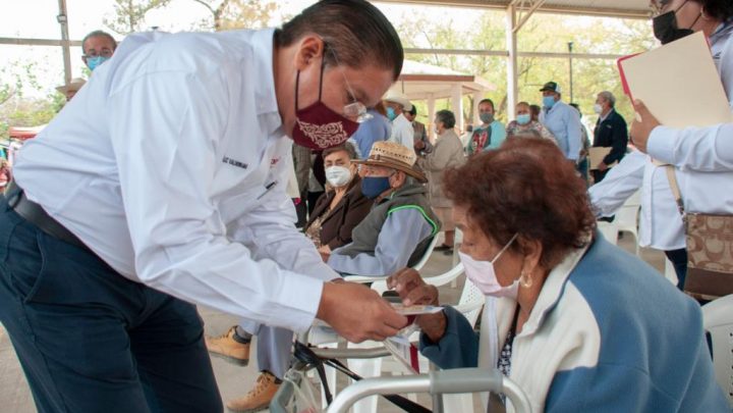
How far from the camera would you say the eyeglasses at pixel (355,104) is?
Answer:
I'd say 1.412 m.
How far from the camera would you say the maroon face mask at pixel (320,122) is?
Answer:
I'd say 1.446 m.
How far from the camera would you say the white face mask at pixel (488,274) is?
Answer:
I'd say 1.469 m.
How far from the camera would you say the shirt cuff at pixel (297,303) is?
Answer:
I'd say 1.265 m.
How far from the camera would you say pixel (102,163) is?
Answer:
I'd say 1.317 m.
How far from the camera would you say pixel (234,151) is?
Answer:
I'd say 1.382 m.
